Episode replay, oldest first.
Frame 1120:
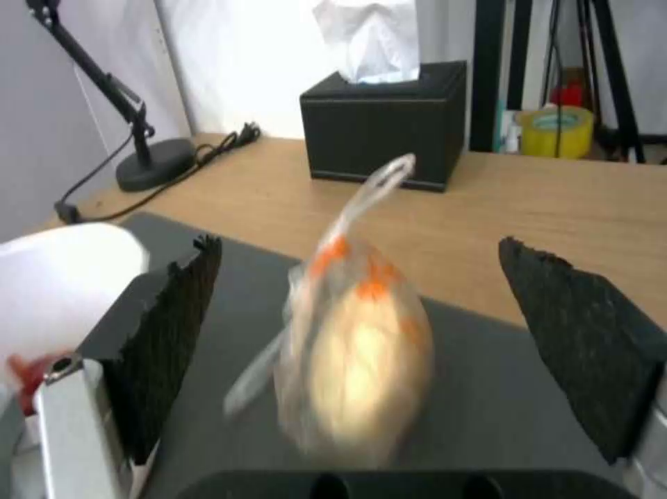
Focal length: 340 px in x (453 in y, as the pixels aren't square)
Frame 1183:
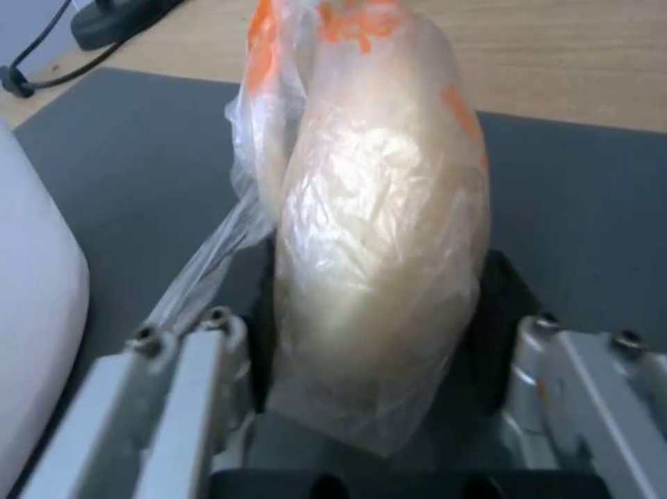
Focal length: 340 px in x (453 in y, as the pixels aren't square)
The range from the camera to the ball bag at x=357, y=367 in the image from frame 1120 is 19 centimeters.
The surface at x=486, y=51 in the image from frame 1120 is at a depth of 56 centimeters.
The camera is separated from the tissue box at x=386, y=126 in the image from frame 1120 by 43 centimeters.
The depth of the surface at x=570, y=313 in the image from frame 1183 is 12 centimeters.
